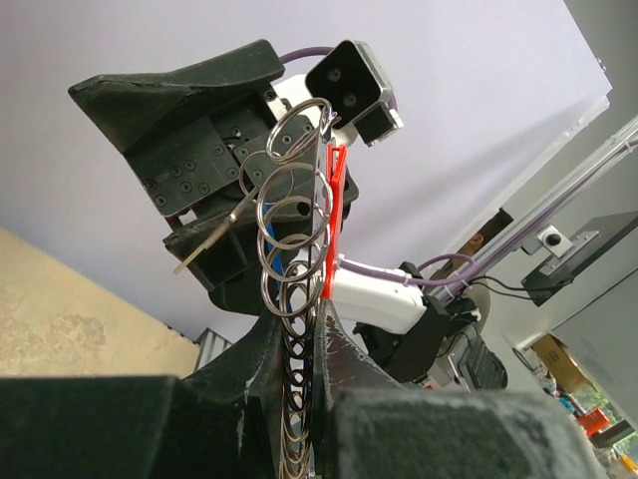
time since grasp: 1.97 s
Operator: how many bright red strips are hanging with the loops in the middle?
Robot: There is one bright red strip.
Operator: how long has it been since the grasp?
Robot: It has been 1.97 s since the grasp.
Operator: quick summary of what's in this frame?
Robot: A stack of metal rings with thin colored pieces is held up between dark gripper fingers, with a cluttered room visible off to the right.
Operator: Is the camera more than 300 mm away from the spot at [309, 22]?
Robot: Yes
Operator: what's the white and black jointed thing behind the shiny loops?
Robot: another robot arm
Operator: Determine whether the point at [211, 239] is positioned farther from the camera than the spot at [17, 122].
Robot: No
